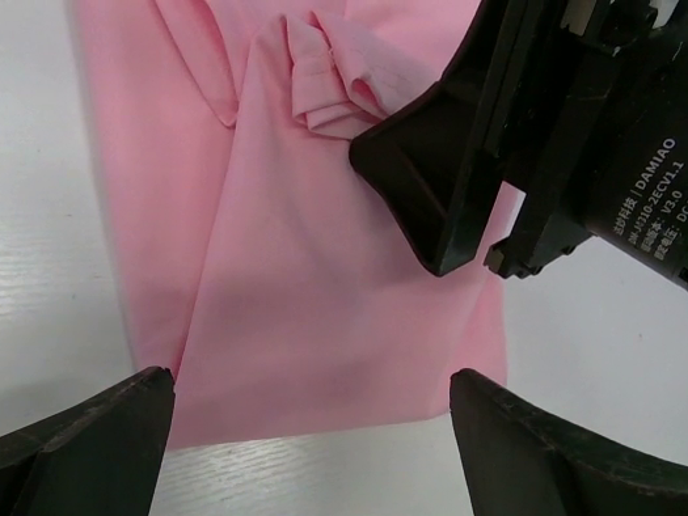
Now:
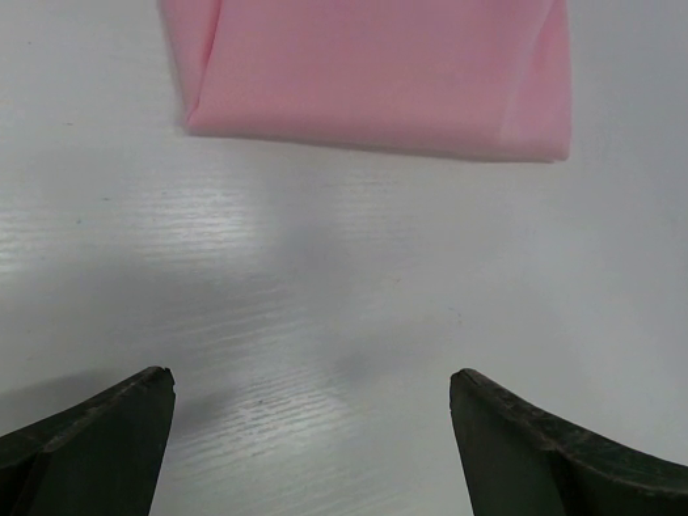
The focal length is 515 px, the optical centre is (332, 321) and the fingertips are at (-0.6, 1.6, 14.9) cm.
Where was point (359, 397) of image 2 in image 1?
[321, 447]
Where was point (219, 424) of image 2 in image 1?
[191, 472]
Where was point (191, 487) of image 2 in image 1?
out of view
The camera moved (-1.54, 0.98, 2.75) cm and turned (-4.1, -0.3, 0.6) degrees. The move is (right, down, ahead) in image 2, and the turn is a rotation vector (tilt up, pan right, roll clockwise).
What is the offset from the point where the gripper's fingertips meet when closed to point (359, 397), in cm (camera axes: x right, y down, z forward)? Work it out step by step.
Same point in image 1: (321, 447)
Lens distortion: small
With the camera's turn undone = (321, 447) rotated by (4.1, 0.3, -0.6) degrees = (325, 409)
Disparity in x = 325 − 359 = -34 px
Pixels from centre = 325 − 332 = -7 px
Depth = (focal length × move right − pixels from centre × move ahead) ÷ disparity = (515 × (-1.54) − (-7) × 2.75) ÷ (-34) = (-793.1 − (-19.25)) ÷ (-34) = -773.85 ÷ (-34) = 22.8 cm
Right of the camera = (x − centre x) × depth ÷ focal length = (359 − 332) × 22.8 ÷ 515 = 1.2 cm
Down from the camera = (y − centre y) × depth ÷ focal length = (397 − 321) × 22.8 ÷ 515 = 3.4 cm
From the fingertips = (right, down, depth) − fingertips = (1.2, 3.4, 22.8) − (-0.6, 1.6, 14.9) = (1.8, 1.8, 7.9) cm
If I closed now, would that point be between the fingertips? no
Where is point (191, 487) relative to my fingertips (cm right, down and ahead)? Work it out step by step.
Same point in image 1: out of view, so can't triangulate
Estimated depth ≈ 18.8 cm
Right of the camera = (x − centre x) × depth ÷ focal length = (191 − 332) × 18.8 ÷ 515 = -5.1 cm
Down from the camera = (y − centre y) × depth ÷ focal length = (487 − 321) × 18.8 ÷ 515 = 6.1 cm
From the fingertips = (right, down, depth) − fingertips = (-5.1, 6.1, 18.8) − (-0.6, 1.6, 14.9) = (-4.5, 4.5, 3.9) cm
If I closed now, would that point be between the fingertips? no
